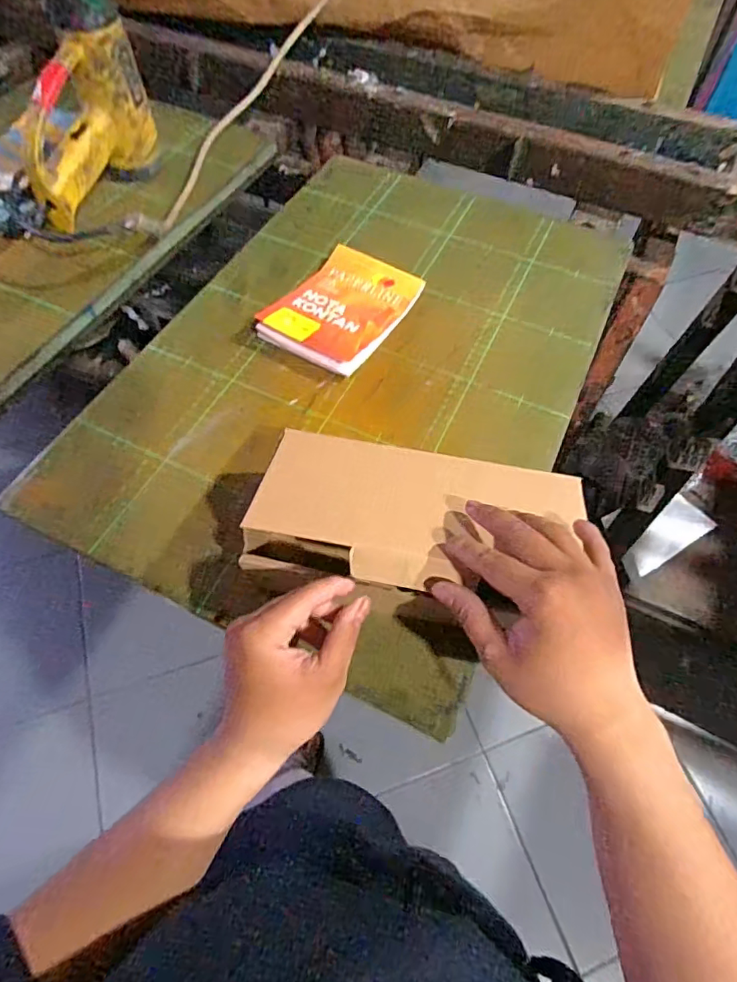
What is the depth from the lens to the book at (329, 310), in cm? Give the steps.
Opposite edges: (254, 328), (425, 282)
Physical size parallel to the image plane ≈ 18.1 cm
Size in the image = √((425 − 254)² + (328 − 282)²) = 177 px
Focal length ≈ 530 px
Depth = focal length × physical size ÷ size in the image = 530 × 18.1 ÷ 177 = 54.2 cm
